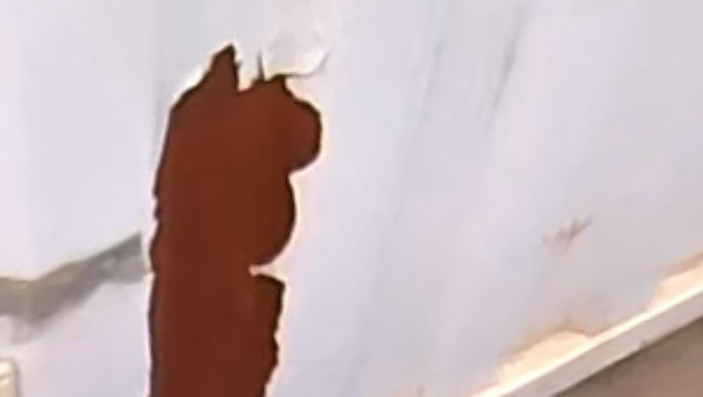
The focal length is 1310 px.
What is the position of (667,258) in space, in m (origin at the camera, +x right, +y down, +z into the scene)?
(0.264, 0.051, 1.133)

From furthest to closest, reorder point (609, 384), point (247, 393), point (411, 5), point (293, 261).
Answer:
point (609, 384), point (247, 393), point (293, 261), point (411, 5)

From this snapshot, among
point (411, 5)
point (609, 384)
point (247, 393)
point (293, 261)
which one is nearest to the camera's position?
point (411, 5)

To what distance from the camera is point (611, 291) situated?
1.110 meters

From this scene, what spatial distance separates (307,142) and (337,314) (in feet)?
0.636

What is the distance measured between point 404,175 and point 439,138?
30 mm

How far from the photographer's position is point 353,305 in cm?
86.5

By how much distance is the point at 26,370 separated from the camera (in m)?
0.679

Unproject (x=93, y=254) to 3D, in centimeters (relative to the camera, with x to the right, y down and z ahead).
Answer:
(-12.5, 2.7, 63.1)

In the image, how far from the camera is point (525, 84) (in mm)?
808

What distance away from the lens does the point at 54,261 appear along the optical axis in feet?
2.027

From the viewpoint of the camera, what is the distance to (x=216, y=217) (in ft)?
2.303

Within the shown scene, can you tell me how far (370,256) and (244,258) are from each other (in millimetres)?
109

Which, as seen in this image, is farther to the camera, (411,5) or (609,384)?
(609,384)

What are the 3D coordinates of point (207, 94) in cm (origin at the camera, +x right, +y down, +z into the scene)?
(-7.1, -5.1, 64.0)

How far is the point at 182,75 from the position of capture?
608mm

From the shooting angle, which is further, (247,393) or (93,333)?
(247,393)

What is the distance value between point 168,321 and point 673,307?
1.982ft

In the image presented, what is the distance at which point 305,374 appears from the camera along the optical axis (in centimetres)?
88.5

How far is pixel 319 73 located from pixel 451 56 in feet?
0.332

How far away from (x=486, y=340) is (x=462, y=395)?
0.060 metres

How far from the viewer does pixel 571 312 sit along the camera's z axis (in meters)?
1.094
